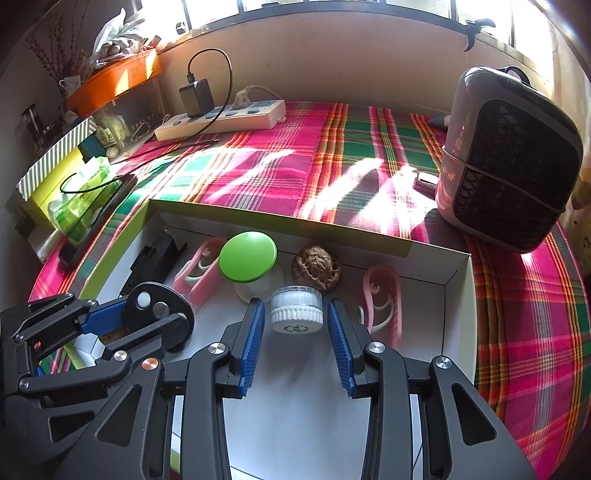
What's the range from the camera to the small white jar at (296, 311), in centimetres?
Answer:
Looks like 10.4 centimetres.
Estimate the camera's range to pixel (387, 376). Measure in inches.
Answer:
The camera is 2.4 inches from pixel (387, 376).
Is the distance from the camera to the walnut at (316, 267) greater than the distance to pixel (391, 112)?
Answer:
Nope
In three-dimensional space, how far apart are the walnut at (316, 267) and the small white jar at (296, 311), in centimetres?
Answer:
Straight line: 2.5 centimetres.
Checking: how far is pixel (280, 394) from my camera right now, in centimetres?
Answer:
I'd say 10.2 centimetres.
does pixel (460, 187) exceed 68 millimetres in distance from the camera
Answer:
Yep
